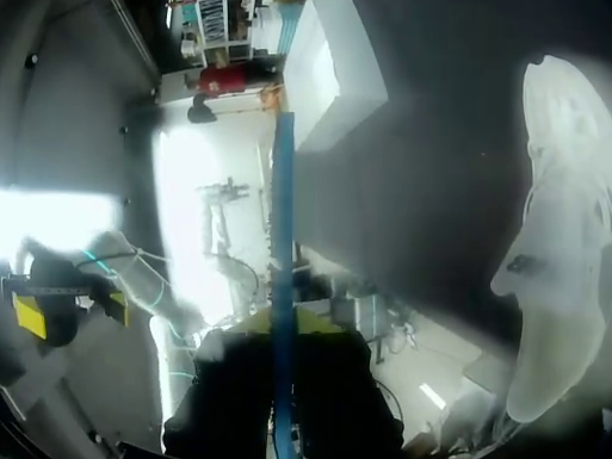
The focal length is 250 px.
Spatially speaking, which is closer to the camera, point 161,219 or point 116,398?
point 116,398

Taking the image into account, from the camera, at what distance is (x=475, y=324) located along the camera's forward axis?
0.936 feet

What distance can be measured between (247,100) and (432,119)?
4820mm

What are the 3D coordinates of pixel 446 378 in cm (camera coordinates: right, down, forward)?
(93.5, 98.3, 125.0)

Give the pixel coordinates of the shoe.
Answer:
[564, 236]

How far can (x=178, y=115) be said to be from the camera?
4.04 m

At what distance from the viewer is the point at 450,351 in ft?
4.08

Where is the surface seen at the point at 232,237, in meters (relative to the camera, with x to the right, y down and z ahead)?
(-1.298, 0.154, 4.308)

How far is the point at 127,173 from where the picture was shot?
12.337 feet

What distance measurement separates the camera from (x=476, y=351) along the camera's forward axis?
3.340 ft

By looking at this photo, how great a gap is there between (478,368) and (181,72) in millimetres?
5905

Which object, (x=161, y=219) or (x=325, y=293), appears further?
(x=161, y=219)

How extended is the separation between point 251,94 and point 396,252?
4851 millimetres

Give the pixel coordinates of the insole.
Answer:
(282, 225)

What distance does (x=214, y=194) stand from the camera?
1609 millimetres

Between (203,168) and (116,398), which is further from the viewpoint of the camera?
(203,168)

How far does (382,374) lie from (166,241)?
4004 mm

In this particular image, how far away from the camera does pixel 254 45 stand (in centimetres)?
206.8

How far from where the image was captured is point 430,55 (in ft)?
0.88
